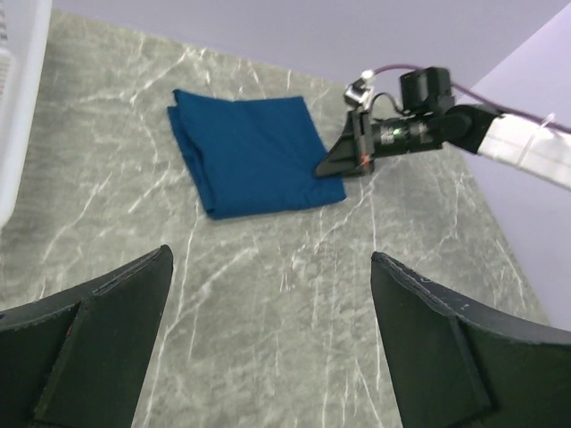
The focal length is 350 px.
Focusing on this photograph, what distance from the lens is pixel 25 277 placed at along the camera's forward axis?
13.27 inches

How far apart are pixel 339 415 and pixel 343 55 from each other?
2.126 ft

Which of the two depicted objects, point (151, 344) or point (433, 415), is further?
point (151, 344)

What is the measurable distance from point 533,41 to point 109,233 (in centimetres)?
94.7

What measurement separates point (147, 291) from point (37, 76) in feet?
1.051

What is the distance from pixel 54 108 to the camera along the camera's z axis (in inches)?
17.12

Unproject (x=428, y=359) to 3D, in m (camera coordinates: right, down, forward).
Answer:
(0.037, 0.037, 0.089)

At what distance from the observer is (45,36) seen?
35.4cm

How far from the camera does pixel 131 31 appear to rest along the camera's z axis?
0.558 meters

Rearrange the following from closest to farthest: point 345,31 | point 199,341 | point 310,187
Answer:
point 199,341 → point 310,187 → point 345,31

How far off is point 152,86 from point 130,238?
0.255m

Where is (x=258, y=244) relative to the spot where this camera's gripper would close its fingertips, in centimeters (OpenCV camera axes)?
(-3.0, 2.1, 33.0)

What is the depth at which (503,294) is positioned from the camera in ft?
2.255

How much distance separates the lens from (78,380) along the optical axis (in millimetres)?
83

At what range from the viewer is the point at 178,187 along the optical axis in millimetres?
464

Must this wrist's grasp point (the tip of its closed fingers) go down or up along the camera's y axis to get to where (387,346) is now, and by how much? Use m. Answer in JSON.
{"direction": "down", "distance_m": 0.029}

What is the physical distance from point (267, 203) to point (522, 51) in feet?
2.432

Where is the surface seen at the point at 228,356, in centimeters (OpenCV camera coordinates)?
(-6.2, 15.7, 39.1)

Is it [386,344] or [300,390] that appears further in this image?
[300,390]

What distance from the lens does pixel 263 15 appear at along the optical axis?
600mm

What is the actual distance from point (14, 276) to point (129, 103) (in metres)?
0.272

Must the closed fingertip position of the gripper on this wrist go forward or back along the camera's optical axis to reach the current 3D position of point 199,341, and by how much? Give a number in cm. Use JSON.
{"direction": "forward", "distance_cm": 23.5}

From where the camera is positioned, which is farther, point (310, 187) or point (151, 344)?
point (310, 187)

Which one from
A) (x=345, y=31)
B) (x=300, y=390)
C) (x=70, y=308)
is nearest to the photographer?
(x=70, y=308)

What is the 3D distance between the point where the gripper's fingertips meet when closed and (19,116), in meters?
0.293

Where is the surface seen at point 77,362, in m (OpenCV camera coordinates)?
(-0.049, 0.035, 0.082)

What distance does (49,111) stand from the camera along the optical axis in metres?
0.430
